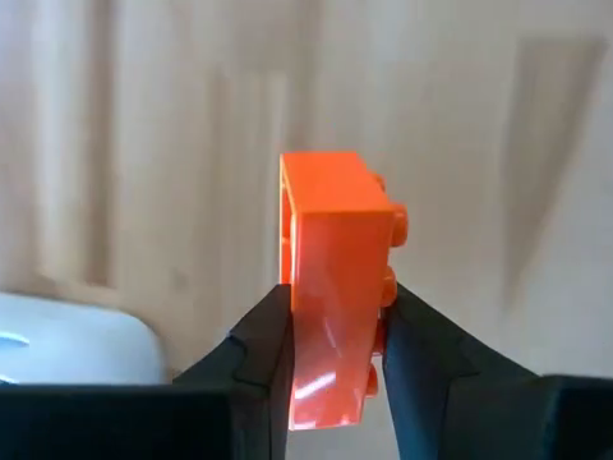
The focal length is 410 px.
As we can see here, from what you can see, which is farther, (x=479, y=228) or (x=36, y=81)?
(x=36, y=81)

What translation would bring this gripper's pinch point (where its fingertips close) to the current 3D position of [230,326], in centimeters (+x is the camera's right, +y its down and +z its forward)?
(-4.6, 2.8, 9.5)

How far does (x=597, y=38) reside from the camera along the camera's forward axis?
158 mm

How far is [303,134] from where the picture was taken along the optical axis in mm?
184

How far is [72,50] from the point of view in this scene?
0.198 m

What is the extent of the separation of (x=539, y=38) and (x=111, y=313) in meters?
0.230

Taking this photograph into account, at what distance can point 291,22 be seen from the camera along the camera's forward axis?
177 millimetres

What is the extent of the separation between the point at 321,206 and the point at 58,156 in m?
0.184

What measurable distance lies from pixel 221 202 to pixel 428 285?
0.335 ft

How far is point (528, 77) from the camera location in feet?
0.538

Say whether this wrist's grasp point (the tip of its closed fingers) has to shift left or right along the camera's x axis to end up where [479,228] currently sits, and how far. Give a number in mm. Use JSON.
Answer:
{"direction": "right", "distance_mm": 65}

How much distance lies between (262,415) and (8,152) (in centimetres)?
22.4

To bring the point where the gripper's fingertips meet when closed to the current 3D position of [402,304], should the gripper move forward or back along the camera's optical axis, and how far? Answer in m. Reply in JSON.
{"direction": "back", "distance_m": 0.019}

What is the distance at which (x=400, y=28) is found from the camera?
17.0 centimetres

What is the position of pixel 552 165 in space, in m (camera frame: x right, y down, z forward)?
(0.099, -0.026, 0.167)

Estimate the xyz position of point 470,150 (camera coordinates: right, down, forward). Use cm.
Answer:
(6.8, -3.3, 17.2)

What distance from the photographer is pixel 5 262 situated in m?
0.224

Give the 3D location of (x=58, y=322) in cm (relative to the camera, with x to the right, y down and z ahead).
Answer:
(-11.2, 4.2, 18.3)

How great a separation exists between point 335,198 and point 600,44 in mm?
143

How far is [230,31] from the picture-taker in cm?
18.2

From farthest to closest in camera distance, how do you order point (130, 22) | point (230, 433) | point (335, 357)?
1. point (130, 22)
2. point (335, 357)
3. point (230, 433)

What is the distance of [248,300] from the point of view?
0.201 meters

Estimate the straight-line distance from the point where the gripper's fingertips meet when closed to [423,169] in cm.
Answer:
9.1

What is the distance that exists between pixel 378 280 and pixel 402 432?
0.030m

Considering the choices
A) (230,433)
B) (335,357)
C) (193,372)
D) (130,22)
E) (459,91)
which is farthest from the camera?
(130,22)

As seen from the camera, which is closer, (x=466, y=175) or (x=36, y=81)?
(x=466, y=175)

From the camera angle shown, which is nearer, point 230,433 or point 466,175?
point 230,433
